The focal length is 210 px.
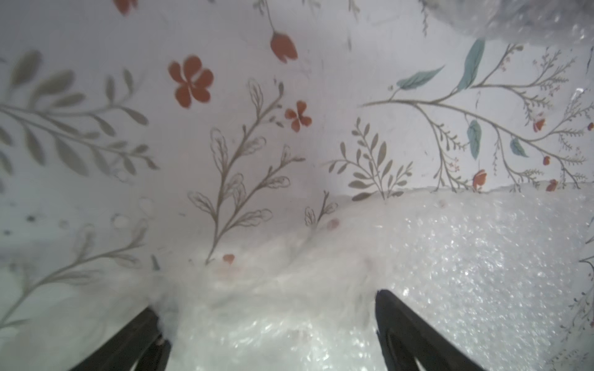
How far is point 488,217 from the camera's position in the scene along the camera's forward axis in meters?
0.13

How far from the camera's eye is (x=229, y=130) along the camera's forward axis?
3.36 inches

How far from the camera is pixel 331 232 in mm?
108

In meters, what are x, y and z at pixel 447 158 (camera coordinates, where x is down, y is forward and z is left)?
(-0.013, 0.117, -0.091)

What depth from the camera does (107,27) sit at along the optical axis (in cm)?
6.9

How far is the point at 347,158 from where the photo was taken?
0.335ft

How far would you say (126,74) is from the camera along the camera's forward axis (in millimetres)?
73

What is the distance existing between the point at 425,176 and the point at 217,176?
111mm

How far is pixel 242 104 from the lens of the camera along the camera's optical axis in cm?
8.4

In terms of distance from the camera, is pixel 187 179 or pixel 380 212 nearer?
pixel 187 179

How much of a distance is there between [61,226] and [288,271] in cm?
9.4

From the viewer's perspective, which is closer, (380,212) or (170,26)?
(170,26)

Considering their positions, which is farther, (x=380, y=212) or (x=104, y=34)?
(x=380, y=212)

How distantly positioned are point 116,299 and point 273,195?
7.8cm

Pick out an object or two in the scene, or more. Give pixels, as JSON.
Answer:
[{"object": "bubble wrap", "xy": [320, 289]}]

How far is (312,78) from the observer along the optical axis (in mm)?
89

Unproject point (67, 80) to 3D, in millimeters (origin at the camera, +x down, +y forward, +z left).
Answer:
(-32, 69, 73)
